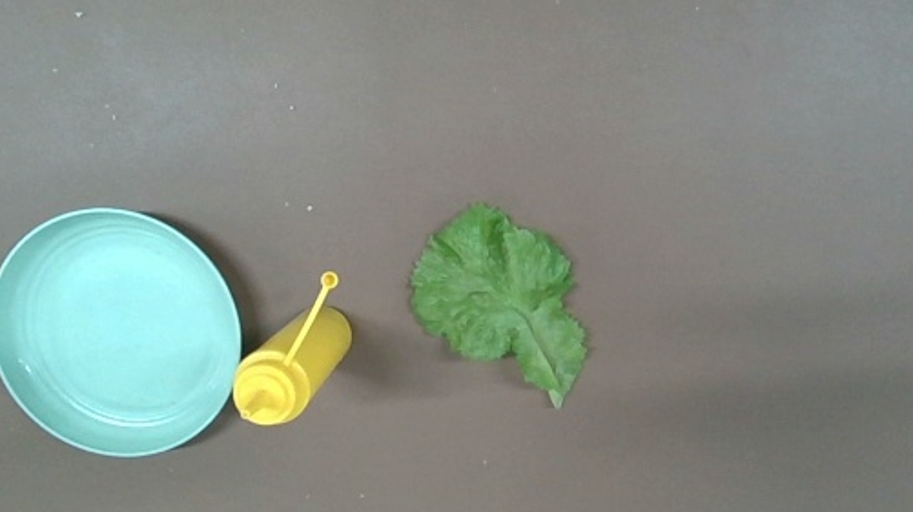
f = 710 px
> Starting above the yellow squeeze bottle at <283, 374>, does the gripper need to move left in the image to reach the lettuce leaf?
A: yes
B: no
B
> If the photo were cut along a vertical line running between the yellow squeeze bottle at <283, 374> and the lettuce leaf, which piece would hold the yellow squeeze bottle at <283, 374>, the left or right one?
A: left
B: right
A
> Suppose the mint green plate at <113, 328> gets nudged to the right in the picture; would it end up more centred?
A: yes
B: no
A
